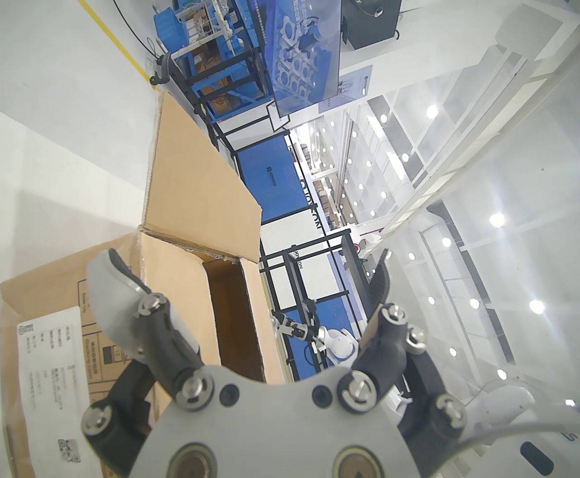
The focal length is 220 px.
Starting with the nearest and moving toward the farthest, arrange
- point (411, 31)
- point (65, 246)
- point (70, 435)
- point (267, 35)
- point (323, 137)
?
point (70, 435)
point (65, 246)
point (267, 35)
point (411, 31)
point (323, 137)

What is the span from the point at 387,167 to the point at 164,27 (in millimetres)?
4815

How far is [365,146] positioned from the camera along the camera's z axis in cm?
536.4

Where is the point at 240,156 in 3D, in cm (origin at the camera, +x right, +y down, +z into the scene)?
(-65.2, -152.7, 380.4)

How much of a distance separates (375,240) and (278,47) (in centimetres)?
518.3

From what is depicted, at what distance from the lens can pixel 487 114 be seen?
3.213 m

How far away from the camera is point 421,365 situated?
0.245 ft

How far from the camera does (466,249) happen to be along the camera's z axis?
4296 mm

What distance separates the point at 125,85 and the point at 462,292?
634.3 cm

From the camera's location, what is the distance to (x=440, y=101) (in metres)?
3.815

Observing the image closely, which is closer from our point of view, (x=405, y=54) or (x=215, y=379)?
(x=215, y=379)

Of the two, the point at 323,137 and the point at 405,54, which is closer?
the point at 405,54

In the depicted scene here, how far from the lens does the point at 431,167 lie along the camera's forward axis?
4259 mm

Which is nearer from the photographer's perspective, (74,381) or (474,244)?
(74,381)

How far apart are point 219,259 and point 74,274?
0.546 ft

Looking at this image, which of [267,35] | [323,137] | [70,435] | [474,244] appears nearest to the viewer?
[70,435]

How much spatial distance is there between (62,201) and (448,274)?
6125mm

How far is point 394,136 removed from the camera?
461.7 cm

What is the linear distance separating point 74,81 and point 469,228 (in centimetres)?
588.3

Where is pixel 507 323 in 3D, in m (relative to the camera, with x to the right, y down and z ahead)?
(4.365, 1.535, 3.780)

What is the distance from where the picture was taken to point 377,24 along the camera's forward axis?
2.560 m

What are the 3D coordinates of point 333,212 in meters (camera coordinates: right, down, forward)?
(1.524, -0.824, 5.864)

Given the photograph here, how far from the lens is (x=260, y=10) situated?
1.675 m
